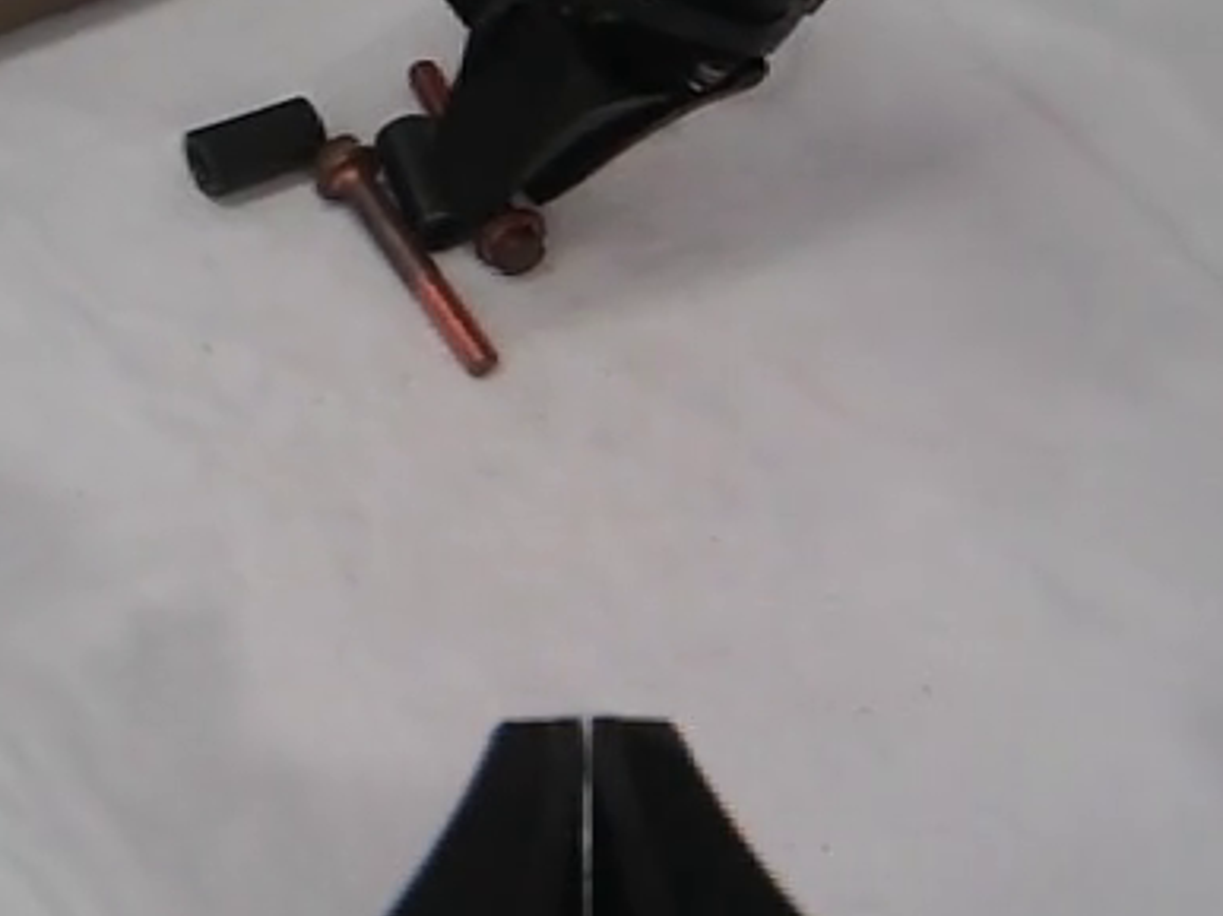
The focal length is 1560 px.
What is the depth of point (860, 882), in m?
0.357
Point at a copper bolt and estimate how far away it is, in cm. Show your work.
Location: (346, 169)
Edges: (327, 143), (474, 376)
Span in pixels = √((474 − 327)² + (376 − 143)²) = 275 px
Real span ≈ 7.3 cm
Distance from the camera = focal length × real span ÷ span in pixels = 1560 × 7.3 ÷ 275 = 41.4 cm
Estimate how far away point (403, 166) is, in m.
0.408
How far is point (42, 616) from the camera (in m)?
0.342
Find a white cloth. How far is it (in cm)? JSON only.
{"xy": [1034, 426], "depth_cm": 43.9}
